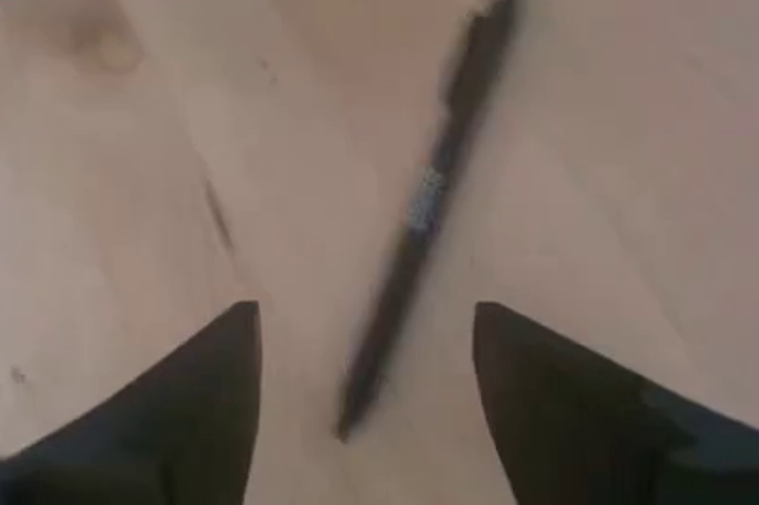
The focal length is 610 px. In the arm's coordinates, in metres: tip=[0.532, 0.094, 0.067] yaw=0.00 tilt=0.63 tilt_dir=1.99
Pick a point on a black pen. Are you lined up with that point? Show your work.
Black pen: at (491, 28)
Where the gripper would land if lowered straight down: (426, 342)
Error right in the picture ≈ 0.023 m
Error up in the picture ≈ 0.094 m
Picture right, in the arm's axes = (cos(yaw), sin(yaw)) = (cos(0.00), sin(0.00)) = (1.000, 0.000)
Picture up, in the arm's axes = (-sin(yaw), cos(yaw)) = (0.000, 1.000)
Move = error right * picture right + error up * picture up = 0.023 * (1.000, 0.000) + 0.094 * (0.000, 1.000) = (0.023, 0.094) m
Target = tip + move = (0.532, 0.094) + (0.023, 0.094) = (0.555, 0.188) m
Length of the move = sqrt(0.023^2 + 0.094^2) = 0.097 m
Lined up (within 0.02 m)? 0.097 >= 0.02, so no
